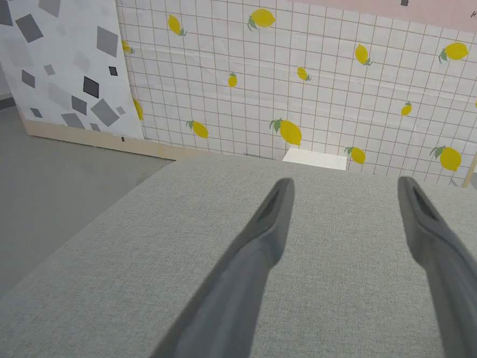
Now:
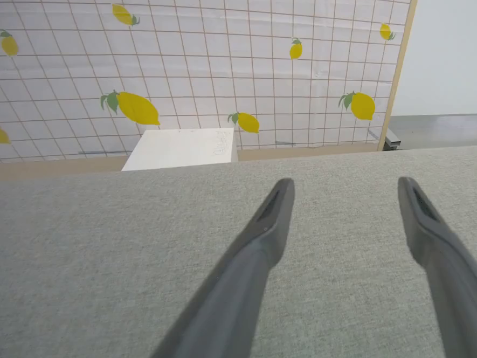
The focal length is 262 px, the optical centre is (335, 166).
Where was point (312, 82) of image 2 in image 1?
[412, 133]
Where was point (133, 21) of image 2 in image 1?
[307, 78]
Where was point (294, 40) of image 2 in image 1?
[407, 102]
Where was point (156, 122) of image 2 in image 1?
[298, 143]
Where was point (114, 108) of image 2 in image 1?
[276, 129]
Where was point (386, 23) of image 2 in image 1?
out of view
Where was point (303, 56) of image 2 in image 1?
[410, 114]
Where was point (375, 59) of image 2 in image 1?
[467, 123]
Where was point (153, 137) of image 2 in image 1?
[293, 153]
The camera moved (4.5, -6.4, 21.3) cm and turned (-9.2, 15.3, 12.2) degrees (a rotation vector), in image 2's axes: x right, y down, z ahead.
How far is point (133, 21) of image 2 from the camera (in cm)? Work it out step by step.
Same point in image 1: (307, 78)
Lens distortion: too large to triangulate
Depth ≈ 53.2 cm
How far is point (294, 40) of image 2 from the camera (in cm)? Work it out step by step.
Same point in image 1: (407, 102)
Lens distortion: small
With the camera's turn undone = (407, 102) rotated by (9.2, -15.3, -12.2) degrees = (318, 51)
Parallax in x = 318 - 294 = 24 px
Pixels from centre = 318 - 335 = -17 px
Depth = (focal length · move right - pixels from centre · move ahead) / parallax = (262 · 4.5 - (-17) · 21.3) / 24 = (1179 - (-362.1)) / 24 = 1541.1 / 24 = 64.2 cm
